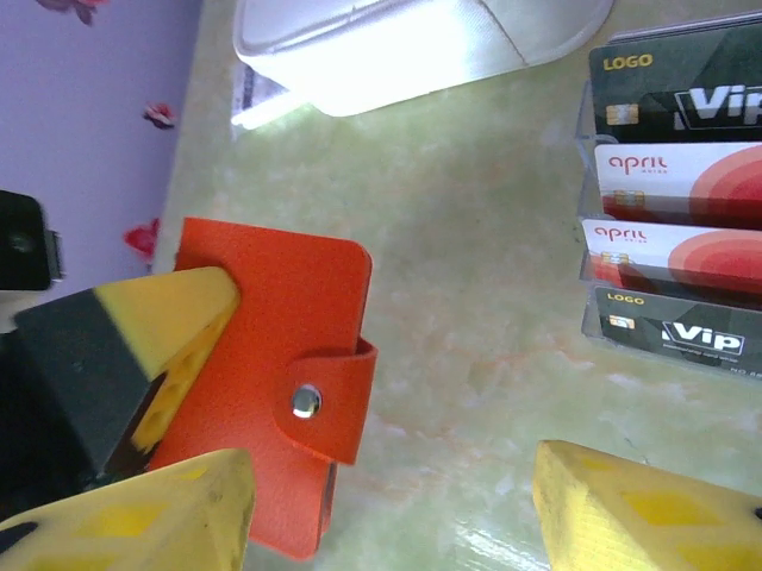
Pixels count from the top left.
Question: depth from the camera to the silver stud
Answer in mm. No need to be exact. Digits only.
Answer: 140

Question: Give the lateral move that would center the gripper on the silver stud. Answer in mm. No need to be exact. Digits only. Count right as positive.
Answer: -26

